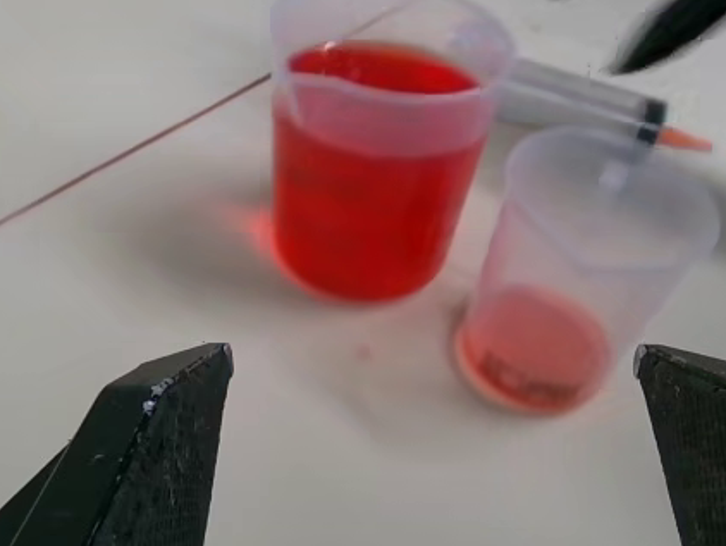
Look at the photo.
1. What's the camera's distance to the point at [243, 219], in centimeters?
31.8 centimeters
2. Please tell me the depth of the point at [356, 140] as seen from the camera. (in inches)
9.5 inches
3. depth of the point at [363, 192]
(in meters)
0.255 meters
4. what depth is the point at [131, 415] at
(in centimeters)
7.1 centimeters
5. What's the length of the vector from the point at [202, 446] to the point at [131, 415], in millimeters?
18 millimeters
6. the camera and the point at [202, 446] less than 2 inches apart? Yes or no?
no
